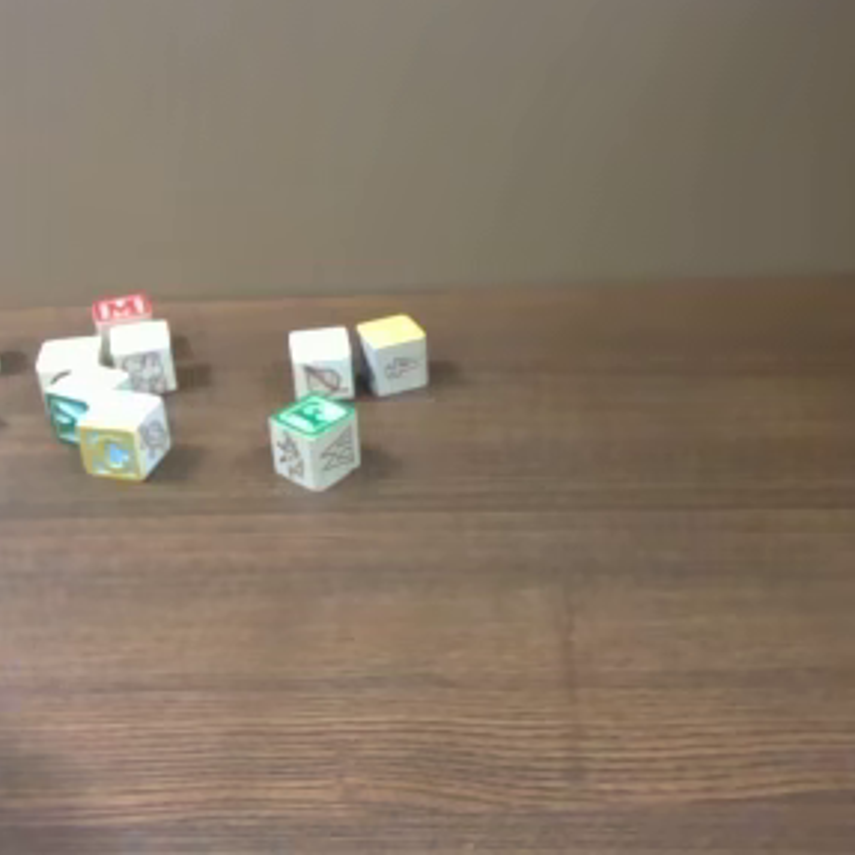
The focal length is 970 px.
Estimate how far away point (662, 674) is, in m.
0.336
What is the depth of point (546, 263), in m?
0.638
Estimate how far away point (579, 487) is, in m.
0.438
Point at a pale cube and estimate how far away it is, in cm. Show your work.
Position in the image: (123, 424)
Endpoints: (78, 436), (168, 436)
Apparent span = 168 - 78 = 90 px
Real span: about 4.0 cm
Depth = focal length * real span / apparent span = 970 * 4.0 / 90 = 43.1 cm
